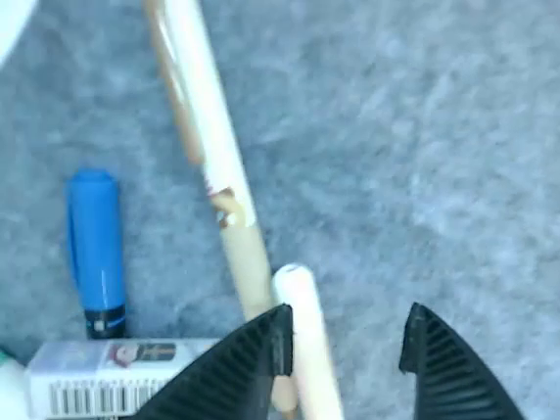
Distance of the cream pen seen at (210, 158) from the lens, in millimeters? 114 mm
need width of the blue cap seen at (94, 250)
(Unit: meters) 0.015 m
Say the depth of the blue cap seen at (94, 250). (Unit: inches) 4.9 in
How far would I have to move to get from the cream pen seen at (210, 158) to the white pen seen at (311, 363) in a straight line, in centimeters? 6.5 cm
